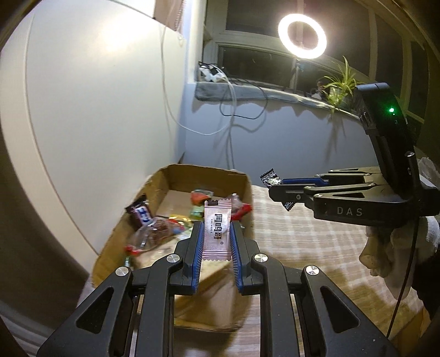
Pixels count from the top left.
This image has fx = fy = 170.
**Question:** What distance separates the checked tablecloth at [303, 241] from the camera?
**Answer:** Around 26 cm

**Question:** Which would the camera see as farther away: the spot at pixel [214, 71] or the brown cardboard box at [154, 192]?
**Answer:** The spot at pixel [214, 71]

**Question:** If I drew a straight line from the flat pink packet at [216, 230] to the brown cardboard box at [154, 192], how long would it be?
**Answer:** Around 20 cm

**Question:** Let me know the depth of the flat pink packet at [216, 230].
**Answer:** Around 12 cm

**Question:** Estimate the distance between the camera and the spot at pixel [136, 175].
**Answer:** Around 36 cm

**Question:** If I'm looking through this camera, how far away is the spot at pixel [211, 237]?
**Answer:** Around 12 cm

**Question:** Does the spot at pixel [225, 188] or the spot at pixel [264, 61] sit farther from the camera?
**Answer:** The spot at pixel [264, 61]

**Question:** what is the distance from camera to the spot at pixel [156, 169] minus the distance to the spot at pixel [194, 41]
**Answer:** Around -8 cm

